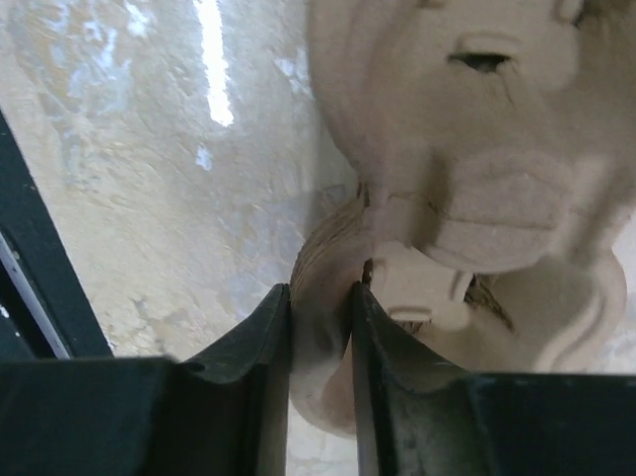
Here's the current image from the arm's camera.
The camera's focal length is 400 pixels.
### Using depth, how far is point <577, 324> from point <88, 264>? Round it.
About 20 centimeters.

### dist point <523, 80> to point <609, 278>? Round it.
About 7 centimeters.

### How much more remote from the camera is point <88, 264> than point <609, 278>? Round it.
About 7 centimeters.

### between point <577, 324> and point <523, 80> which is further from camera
Point <577, 324>.

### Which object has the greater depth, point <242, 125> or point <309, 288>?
Point <242, 125>.

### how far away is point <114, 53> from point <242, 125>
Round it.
About 5 centimeters.

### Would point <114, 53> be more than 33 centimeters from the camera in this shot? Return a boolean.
False

